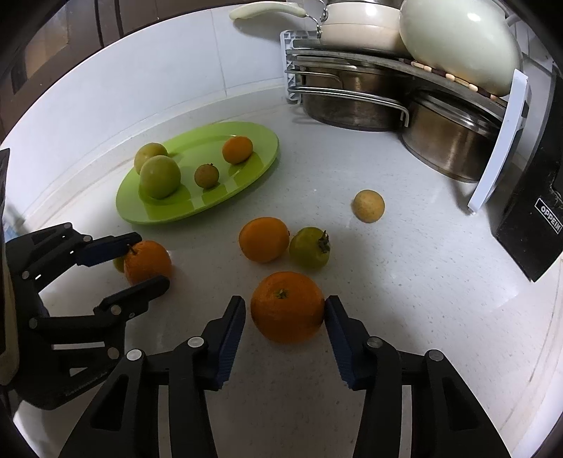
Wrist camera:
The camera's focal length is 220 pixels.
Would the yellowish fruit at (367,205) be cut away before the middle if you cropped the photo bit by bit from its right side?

yes

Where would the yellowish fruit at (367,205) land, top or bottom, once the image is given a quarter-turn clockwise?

bottom

